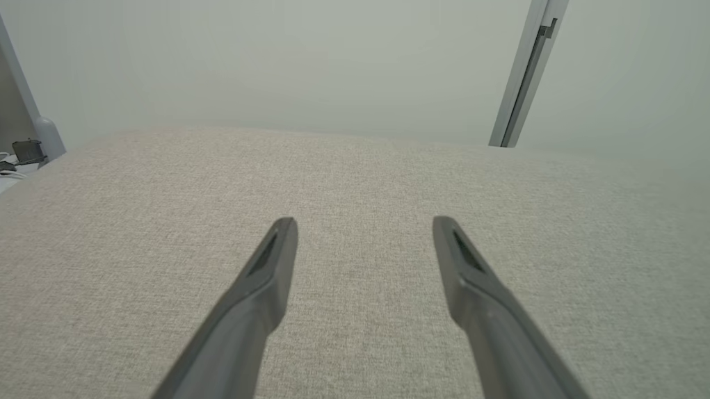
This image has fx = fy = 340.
nearer of the spot at [237, 15] and the spot at [144, 303]: the spot at [144, 303]
the spot at [460, 54] z distance from camera: 63.9 centimeters
the spot at [440, 89] depth estimate: 67.4 centimeters
